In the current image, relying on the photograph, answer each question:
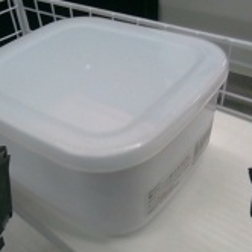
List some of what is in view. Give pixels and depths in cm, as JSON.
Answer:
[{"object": "container", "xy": [95, 108], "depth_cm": 14.8}]

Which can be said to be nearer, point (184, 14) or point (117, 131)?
point (117, 131)

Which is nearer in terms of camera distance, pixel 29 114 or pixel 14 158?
pixel 29 114

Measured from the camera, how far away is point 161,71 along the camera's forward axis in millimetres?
167

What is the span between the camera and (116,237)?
0.539ft

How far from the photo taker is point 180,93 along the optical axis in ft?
0.491

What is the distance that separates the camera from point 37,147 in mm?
135

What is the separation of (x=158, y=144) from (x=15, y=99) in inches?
2.90

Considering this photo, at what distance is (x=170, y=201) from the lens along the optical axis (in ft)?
0.594

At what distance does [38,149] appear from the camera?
0.441ft

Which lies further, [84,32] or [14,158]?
[84,32]

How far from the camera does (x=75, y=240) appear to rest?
0.164 m

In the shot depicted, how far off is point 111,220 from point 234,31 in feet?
4.951

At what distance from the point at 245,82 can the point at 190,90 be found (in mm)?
1665

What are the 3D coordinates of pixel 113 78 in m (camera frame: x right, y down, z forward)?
(-0.007, -0.024, 0.167)

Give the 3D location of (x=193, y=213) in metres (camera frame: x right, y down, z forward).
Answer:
(0.035, 0.046, 0.174)

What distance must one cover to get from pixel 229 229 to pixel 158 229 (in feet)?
0.116

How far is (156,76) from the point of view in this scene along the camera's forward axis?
0.164 metres
